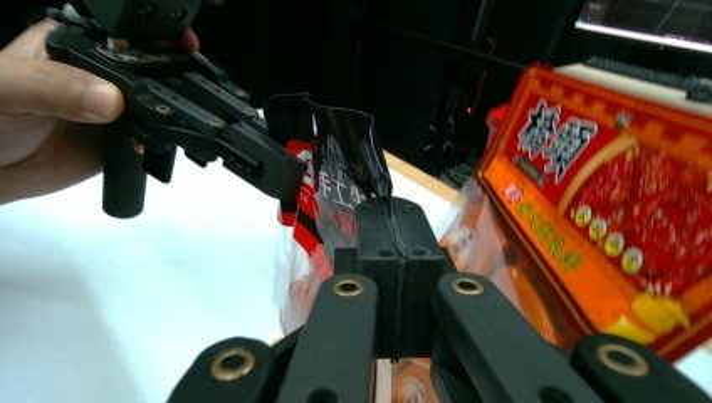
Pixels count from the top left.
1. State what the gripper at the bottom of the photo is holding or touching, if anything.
It appears to be pinching the edge of a black-and-red package between its jaws.
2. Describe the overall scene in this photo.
A black gripper reaches over a white tabletop toward a black-and-red package, while a hand on the left holds another black gripper-like device near the same package. A large red and orange food package with a clear section stands on the right. The background is dark, with part of a screen and a keyboard at the upper right.
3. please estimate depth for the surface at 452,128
~2.032 meters.
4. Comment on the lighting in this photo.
The white tabletop is brightly lit, while the background is very dark.
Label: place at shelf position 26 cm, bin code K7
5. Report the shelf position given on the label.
The shelf position is 26 cm.
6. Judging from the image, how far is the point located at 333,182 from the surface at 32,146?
~0.188 meters.
